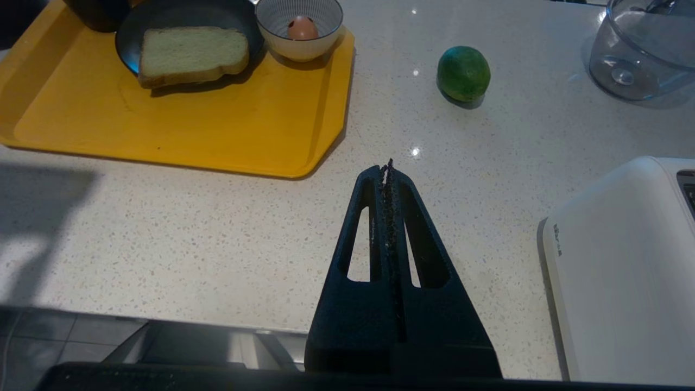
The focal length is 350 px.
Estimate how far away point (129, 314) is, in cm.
33.3
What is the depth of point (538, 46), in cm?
54.7
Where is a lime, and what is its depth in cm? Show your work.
Position in the image: (463, 73)
Endpoints: (438, 64), (488, 85)
Size in pixels = sqrt((488 - 438)^2 + (85 - 64)^2) = 54 px
True size ≈ 7.1 cm
Distance = focal length * true size / size in pixels = 350 * 7.1 / 54 = 46.0 cm
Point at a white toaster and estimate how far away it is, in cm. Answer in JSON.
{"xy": [624, 265], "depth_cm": 27.2}
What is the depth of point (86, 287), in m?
0.341
